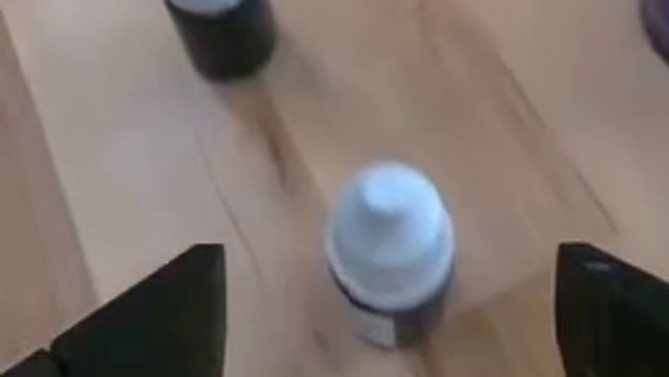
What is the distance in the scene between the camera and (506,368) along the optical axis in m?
0.133

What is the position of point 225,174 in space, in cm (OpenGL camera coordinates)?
(-2.0, 0.3, -15.2)

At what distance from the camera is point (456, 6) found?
16.2 cm

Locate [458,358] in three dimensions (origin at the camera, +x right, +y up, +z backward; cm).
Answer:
(2.0, -2.7, -13.5)

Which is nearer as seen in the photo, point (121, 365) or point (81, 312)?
point (121, 365)

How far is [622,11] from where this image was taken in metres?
0.158

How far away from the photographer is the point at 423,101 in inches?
6.06

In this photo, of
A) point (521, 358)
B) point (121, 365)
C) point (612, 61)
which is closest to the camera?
point (121, 365)

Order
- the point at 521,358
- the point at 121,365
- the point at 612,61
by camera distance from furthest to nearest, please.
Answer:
1. the point at 612,61
2. the point at 521,358
3. the point at 121,365

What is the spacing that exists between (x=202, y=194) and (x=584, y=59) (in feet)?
0.252

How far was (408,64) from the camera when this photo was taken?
158mm

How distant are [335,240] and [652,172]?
0.221ft

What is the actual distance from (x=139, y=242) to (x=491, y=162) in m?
0.066

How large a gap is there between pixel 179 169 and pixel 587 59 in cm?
8.0

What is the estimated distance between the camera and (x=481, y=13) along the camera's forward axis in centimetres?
16.1

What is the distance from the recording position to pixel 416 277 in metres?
0.106

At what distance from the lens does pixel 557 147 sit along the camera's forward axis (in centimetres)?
14.8

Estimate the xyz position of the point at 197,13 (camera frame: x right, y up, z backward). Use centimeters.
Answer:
(-2.4, 3.0, -13.9)

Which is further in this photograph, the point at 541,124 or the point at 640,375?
the point at 541,124

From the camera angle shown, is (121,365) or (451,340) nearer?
(121,365)

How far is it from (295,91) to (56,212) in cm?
5.1

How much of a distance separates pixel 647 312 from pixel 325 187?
2.97 inches

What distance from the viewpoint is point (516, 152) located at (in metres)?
0.148
